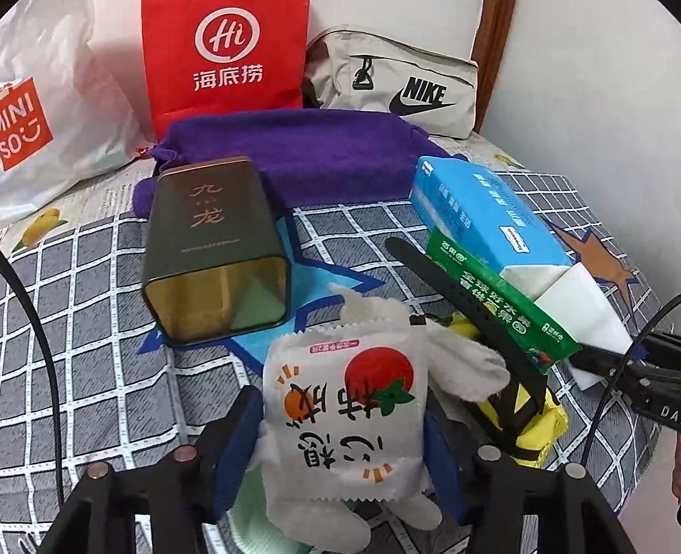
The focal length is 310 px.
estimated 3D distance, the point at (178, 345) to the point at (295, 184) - 7 inches
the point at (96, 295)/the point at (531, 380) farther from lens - The point at (96, 295)
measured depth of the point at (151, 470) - 2 inches
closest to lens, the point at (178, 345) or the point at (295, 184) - The point at (178, 345)
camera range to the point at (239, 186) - 8 inches
